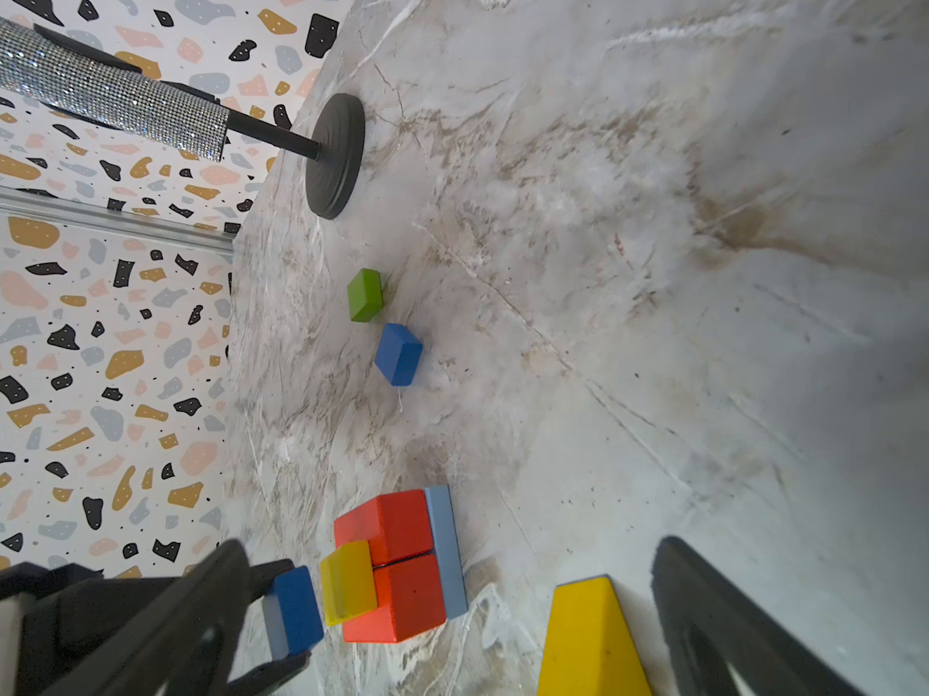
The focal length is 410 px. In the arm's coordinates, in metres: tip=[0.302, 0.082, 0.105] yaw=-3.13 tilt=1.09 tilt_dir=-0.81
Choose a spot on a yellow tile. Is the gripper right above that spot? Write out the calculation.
Yellow tile: pixel (348, 579)
Where the gripper would land: (648, 512)
Error right in the image ≈ -0.124 m
Error up in the image ≈ -0.039 m
Image right, in the arm's axes = (cos(yaw), sin(yaw)) = (cos(-3.13), sin(-3.13)) = (-1.000, -0.012)
Image up, in the arm's axes = (-sin(yaw), cos(yaw)) = (0.012, -1.000)
Move = error right × image right + error up × image up = -0.124 × (-1.000, -0.012) + (-0.039) × (0.012, -1.000) = (0.124, 0.040) m
Goal = tip + move = (0.302, 0.082) + (0.124, 0.040) = (0.426, 0.122) m
Length of the move = √(0.124² + 0.040²) = 0.130 m
Lined up (within 0.02 m)? 0.130 ≥ 0.02, so no
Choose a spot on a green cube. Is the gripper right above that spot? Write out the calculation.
Green cube: pixel (364, 292)
Where the gripper would land: (648, 512)
Error right in the image ≈ -0.196 m
Error up in the image ≈ 0.123 m
Image right, in the arm's axes = (cos(yaw), sin(yaw)) = (cos(-3.13), sin(-3.13)) = (-1.000, -0.012)
Image up, in the arm's axes = (-sin(yaw), cos(yaw)) = (0.012, -1.000)
Move = error right × image right + error up × image up = -0.196 × (-1.000, -0.012) + 0.123 × (0.012, -1.000) = (0.197, -0.121) m
Goal = tip + move = (0.302, 0.082) + (0.197, -0.121) = (0.499, -0.039) m
Length of the move = √(0.197² + (-0.121)²) = 0.231 m
Lined up (within 0.02 m)? 0.231 ≥ 0.02, so no
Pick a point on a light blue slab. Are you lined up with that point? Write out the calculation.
Light blue slab: pixel (438, 500)
Where the gripper would land: (648, 512)
Error right in the image ≈ -0.117 m
Error up in the image ≈ -0.009 m, after correcting for the viewing angle (in raw pixels, the point is above the landing spot)
Image right, in the arm's axes = (cos(yaw), sin(yaw)) = (cos(-3.13), sin(-3.13)) = (-1.000, -0.012)
Image up, in the arm's axes = (-sin(yaw), cos(yaw)) = (0.012, -1.000)
Move = error right × image right + error up × image up = -0.117 × (-1.000, -0.012) + (-0.009) × (0.012, -1.000) = (0.117, 0.010) m
Goal = tip + move = (0.302, 0.082) + (0.117, 0.010) = (0.419, 0.092) m
Length of the move = √(0.117² + 0.010²) = 0.117 m
Lined up (within 0.02 m)? 0.117 ≥ 0.02, so no
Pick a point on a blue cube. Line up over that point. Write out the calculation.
Blue cube: pixel (397, 356)
Where the gripper would land: (648, 512)
Error right in the image ≈ -0.148 m
Error up in the image ≈ 0.071 m
Image right, in the arm's axes = (cos(yaw), sin(yaw)) = (cos(-3.13), sin(-3.13)) = (-1.000, -0.012)
Image up, in the arm's axes = (-sin(yaw), cos(yaw)) = (0.012, -1.000)
Move = error right × image right + error up × image up = -0.148 × (-1.000, -0.012) + 0.071 × (0.012, -1.000) = (0.149, -0.069) m
Goal = tip + move = (0.302, 0.082) + (0.149, -0.069) = (0.451, 0.013) m
Length of the move = √(0.149² + (-0.069)²) = 0.164 m
Lined up before the move (within 0.02 m)? 0.164 ≥ 0.02, so no
